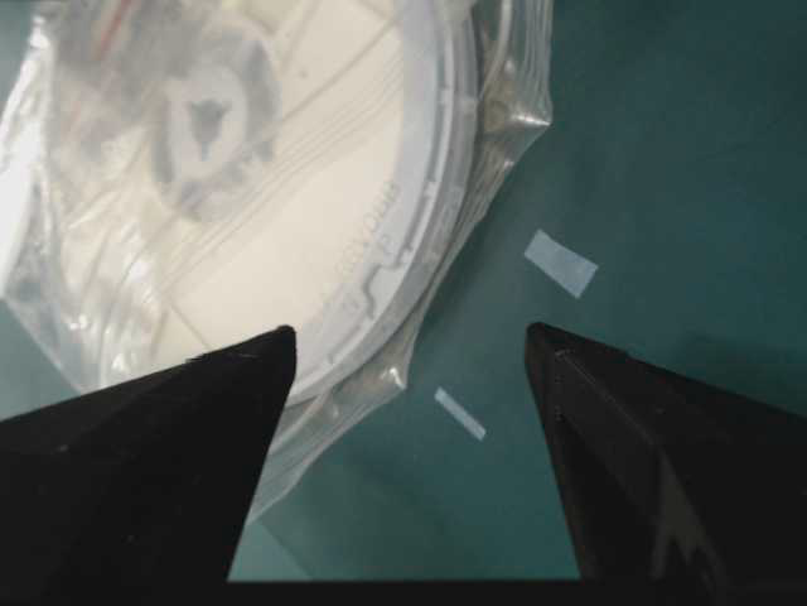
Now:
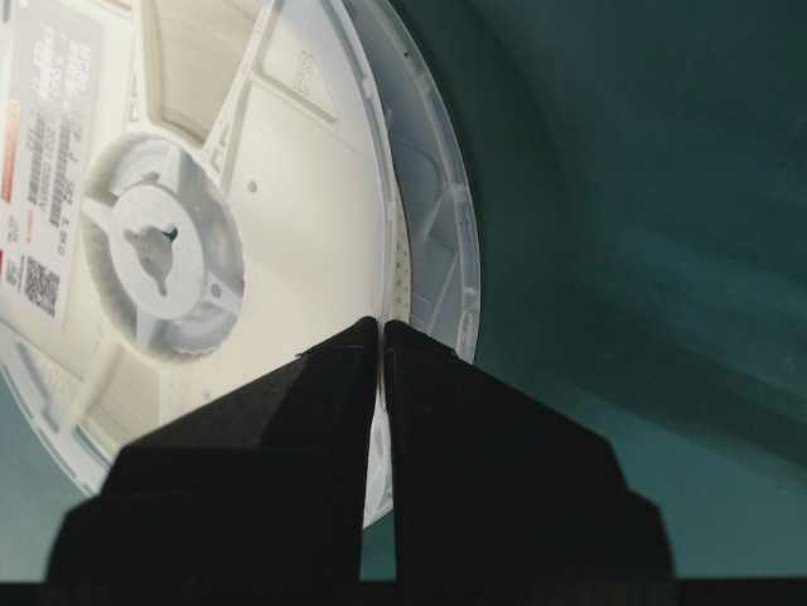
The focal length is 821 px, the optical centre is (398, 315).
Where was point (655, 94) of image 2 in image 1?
out of view
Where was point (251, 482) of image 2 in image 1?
on the gripper
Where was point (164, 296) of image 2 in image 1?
moved
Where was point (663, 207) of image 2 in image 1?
out of view
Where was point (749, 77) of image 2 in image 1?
out of view
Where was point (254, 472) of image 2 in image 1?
on the gripper
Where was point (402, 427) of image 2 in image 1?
on the gripper
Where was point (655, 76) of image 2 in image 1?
out of view
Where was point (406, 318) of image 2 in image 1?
moved
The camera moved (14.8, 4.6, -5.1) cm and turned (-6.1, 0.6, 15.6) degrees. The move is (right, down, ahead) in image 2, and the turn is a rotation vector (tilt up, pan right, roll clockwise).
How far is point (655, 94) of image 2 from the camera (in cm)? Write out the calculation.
Same point in image 1: out of view, so can't triangulate
Depth by eye ≈ 14.2 cm
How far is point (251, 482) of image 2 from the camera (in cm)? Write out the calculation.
Same point in image 1: it moves with the camera, so can't triangulate
Depth by eye ≈ 8.2 cm
